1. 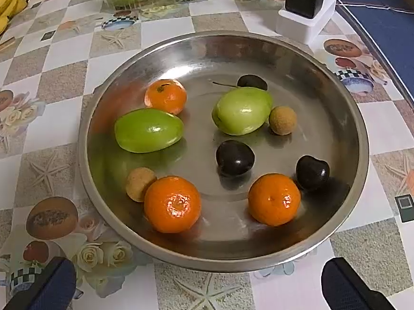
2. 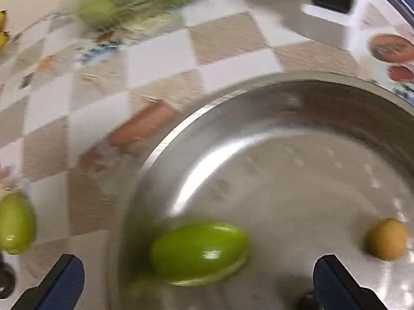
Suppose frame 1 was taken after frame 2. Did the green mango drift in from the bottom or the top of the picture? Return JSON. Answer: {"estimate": "the bottom"}
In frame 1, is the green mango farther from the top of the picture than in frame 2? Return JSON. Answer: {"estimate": "no"}
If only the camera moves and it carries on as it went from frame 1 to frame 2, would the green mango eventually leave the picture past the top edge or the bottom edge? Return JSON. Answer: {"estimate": "the bottom edge"}
